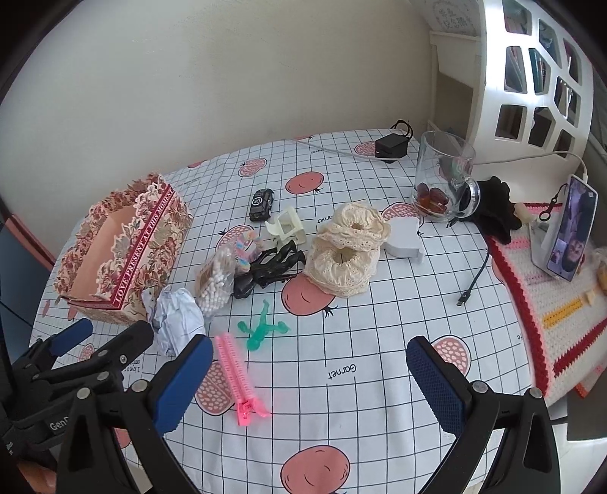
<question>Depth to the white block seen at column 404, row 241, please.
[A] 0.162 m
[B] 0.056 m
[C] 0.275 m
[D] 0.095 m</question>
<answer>[C]</answer>
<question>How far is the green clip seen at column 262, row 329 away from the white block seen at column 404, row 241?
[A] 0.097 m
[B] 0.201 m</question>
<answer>[B]</answer>
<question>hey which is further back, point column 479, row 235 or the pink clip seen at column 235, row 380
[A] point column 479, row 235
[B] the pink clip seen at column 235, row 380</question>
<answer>[A]</answer>
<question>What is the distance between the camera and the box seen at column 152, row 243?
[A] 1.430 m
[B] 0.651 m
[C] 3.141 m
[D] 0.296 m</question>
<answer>[D]</answer>
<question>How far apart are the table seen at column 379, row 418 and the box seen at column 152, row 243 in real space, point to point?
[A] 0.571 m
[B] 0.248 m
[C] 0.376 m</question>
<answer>[C]</answer>
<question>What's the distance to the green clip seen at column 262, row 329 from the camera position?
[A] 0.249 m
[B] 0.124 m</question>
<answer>[A]</answer>
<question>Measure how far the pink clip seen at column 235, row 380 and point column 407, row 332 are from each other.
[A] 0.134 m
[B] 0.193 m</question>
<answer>[B]</answer>
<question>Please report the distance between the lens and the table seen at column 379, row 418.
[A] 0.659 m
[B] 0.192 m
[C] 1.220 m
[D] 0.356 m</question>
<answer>[B]</answer>
